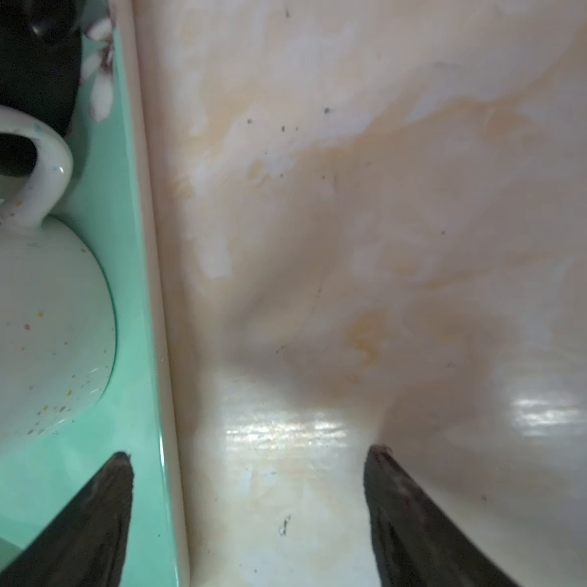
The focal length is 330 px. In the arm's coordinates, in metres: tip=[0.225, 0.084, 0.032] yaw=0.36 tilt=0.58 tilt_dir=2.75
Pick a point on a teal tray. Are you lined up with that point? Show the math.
Teal tray: pixel (36, 478)
Spot straight below the gripper: (278, 430)
Offset right in the picture ≈ -0.143 m
Offset up in the picture ≈ -0.059 m
Picture right, in the arm's axes = (cos(yaw), sin(yaw)) = (cos(0.36), sin(0.36)) = (0.936, 0.352)
Picture up, in the arm's axes = (-sin(yaw), cos(yaw)) = (-0.352, 0.936)
Move = offset right * picture right + offset up * picture up = -0.143 * (0.936, 0.352) + (-0.059) * (-0.352, 0.936) = (-0.113, -0.106) m
Goal = tip + move = (0.225, 0.084) + (-0.113, -0.106) = (0.112, -0.022) m
Length of the move = sqrt((-0.113)^2 + (-0.106)^2) = 0.155 m
Lined up (within 0.02 m)? 0.155 >= 0.02, so no
